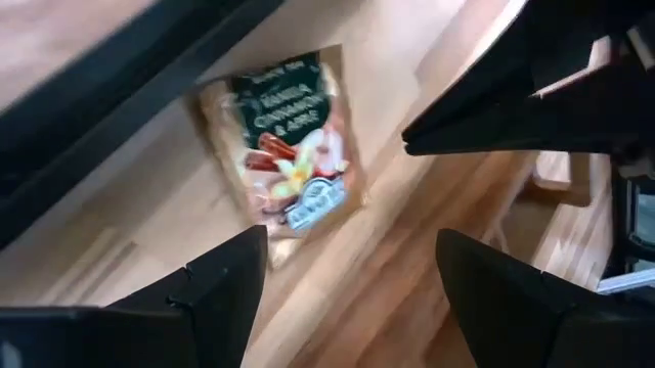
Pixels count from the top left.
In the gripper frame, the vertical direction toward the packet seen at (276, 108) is up.
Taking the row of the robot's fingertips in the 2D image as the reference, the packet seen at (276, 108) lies above it.
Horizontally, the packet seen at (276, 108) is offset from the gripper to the left.
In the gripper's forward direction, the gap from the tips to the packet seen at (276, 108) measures 3.1 cm.
